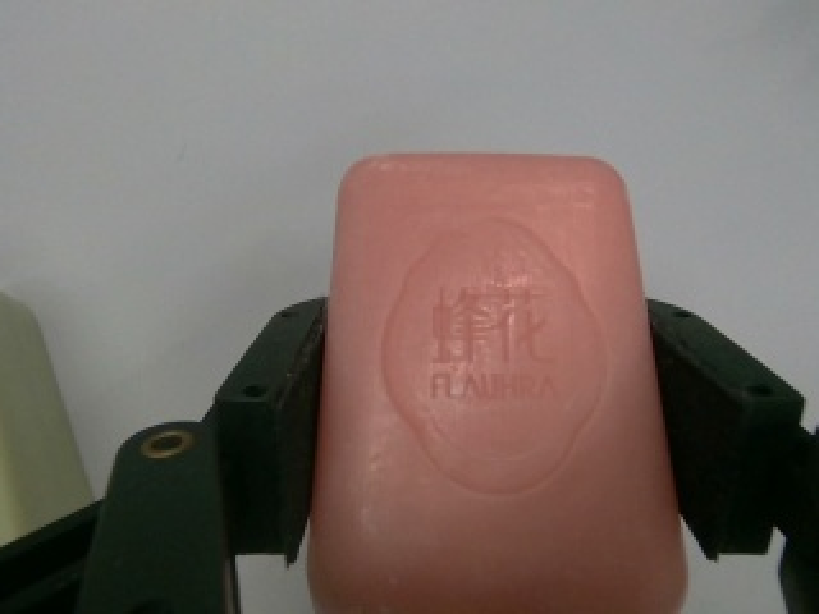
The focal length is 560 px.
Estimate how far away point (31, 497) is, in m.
0.116
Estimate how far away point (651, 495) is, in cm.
7.6
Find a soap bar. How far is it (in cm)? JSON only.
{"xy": [492, 507], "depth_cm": 7.3}
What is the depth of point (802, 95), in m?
0.211
